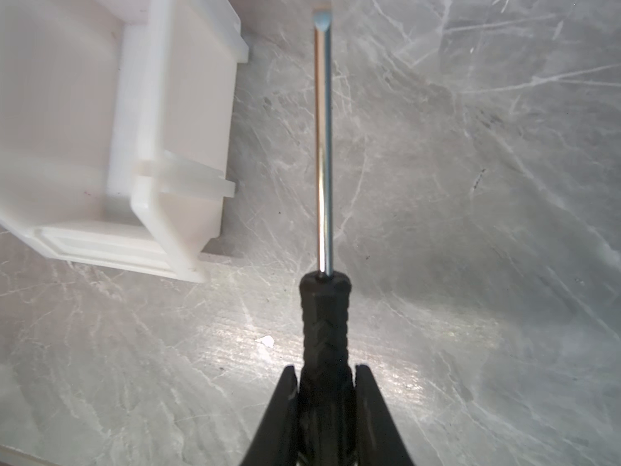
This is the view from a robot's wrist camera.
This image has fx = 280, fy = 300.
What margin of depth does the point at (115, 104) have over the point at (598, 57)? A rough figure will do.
About 3 in further away.
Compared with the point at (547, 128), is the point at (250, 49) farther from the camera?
yes
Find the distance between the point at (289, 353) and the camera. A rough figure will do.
About 8 in from the camera.
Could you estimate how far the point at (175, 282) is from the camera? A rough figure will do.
The point at (175, 282) sits about 8 in away.
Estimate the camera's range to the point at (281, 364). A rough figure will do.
Maybe 8 in.
